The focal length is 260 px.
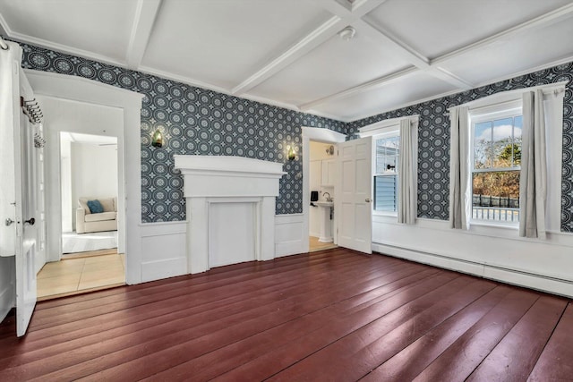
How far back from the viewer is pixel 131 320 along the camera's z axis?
232cm

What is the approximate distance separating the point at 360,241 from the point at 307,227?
1021 mm

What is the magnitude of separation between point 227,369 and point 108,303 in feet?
5.57

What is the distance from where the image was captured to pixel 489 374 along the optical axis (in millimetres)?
1689

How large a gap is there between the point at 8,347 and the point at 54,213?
124 inches

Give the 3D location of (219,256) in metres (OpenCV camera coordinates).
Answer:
(-0.99, 0.97, 3.95)

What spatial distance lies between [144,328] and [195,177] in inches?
75.6

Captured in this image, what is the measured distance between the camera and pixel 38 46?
2701 mm

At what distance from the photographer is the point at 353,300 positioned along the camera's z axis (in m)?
2.78

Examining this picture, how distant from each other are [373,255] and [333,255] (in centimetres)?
72

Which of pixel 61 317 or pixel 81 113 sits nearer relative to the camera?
pixel 61 317

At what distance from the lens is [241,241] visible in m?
4.16

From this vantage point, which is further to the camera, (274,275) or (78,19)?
(274,275)

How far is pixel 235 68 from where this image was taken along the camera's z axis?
3.26 meters

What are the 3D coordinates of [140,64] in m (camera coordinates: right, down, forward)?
(-1.74, -1.50, 3.15)

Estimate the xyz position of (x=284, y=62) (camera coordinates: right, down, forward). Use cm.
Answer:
(-3, -145, 299)

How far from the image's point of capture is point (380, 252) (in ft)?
15.8

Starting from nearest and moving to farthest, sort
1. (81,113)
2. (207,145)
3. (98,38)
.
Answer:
(98,38) → (207,145) → (81,113)

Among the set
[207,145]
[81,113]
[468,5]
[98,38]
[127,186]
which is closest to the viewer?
[468,5]

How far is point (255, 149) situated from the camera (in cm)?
425

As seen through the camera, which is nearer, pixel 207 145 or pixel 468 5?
pixel 468 5

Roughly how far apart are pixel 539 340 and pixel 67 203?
9366 mm

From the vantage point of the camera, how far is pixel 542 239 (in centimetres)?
312
